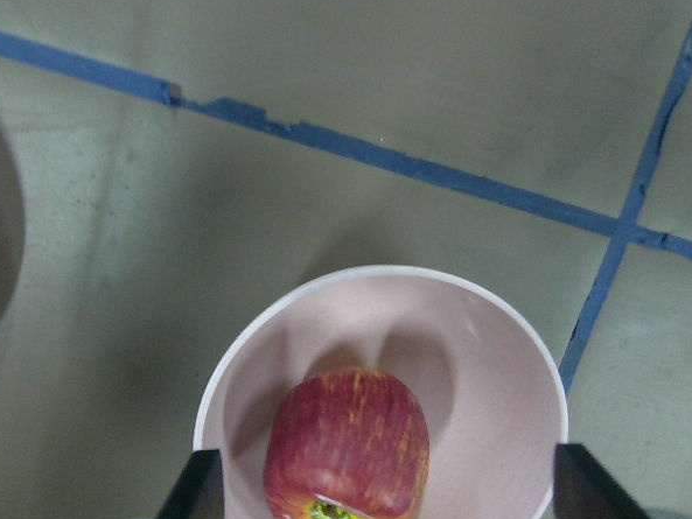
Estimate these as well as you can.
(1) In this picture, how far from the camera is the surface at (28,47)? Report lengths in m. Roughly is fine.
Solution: 0.23 meters
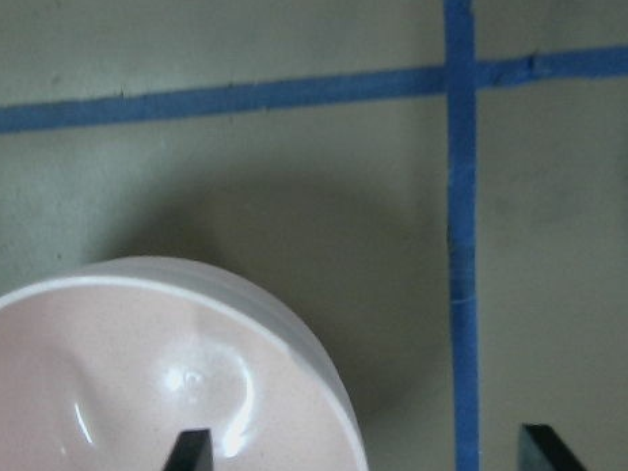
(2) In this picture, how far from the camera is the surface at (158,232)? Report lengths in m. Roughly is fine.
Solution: 0.24 meters
